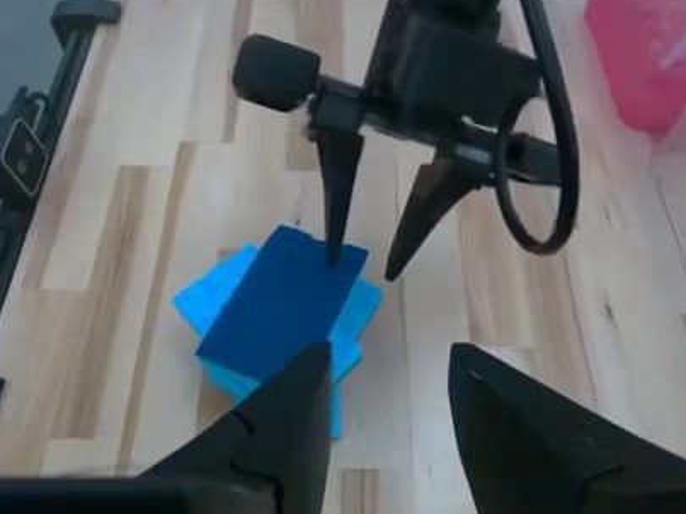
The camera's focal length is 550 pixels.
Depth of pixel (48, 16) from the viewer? roughly 1.957m
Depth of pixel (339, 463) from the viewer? roughly 0.338m
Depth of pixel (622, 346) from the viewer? roughly 0.387m
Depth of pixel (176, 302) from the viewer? roughly 0.340m
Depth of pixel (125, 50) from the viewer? roughly 0.523m
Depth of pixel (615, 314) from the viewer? roughly 0.399m
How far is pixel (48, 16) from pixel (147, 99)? roughly 1.855m
